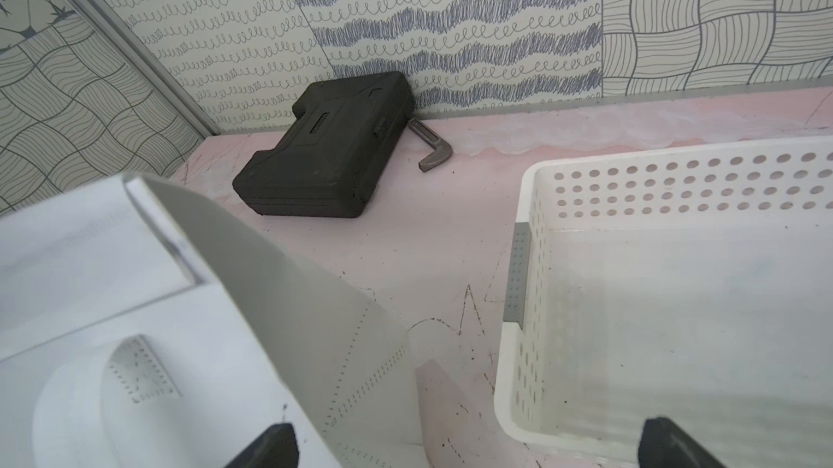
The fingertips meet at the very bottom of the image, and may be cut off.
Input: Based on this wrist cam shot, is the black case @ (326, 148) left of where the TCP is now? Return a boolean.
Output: True
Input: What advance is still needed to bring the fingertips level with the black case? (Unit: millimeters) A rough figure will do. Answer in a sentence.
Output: The axial distance from the jaws to the black case is 409 millimetres.
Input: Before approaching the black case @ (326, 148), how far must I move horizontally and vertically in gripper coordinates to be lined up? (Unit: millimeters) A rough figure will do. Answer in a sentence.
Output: Aligning the claw with the black case @ (326, 148) in the gripper's frame takes 184 millimetres to the left and 37 millimetres down.
